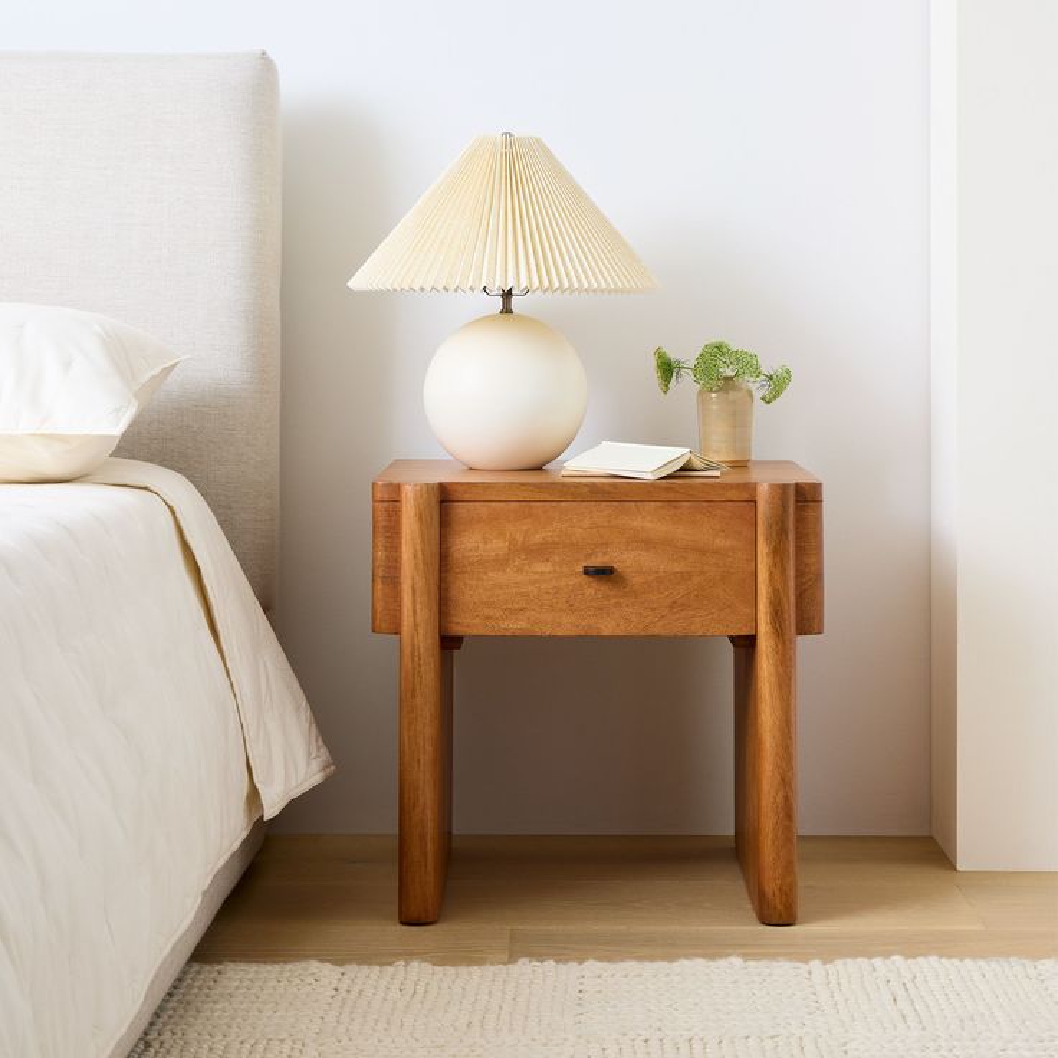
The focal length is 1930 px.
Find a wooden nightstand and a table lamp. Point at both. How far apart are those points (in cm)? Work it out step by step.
Wooden nightstand: pixel (601, 590), depth ≈ 234.4 cm
Table lamp: pixel (505, 259), depth ≈ 235.7 cm
Difference across the image ≈ 42.0 cm
Depth difference = 235.7 - 234.4 = 1.3 cm
Distance = √(difference across the image² + depth difference²) = √(42.0² + 1.3²) = 42.0 cm
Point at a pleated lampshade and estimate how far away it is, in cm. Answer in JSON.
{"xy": [505, 230], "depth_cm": 237.0}
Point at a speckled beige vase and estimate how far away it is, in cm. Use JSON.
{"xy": [726, 423], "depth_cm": 253.0}
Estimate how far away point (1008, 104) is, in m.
2.51
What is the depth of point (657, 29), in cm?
267.6
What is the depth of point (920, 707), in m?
2.72
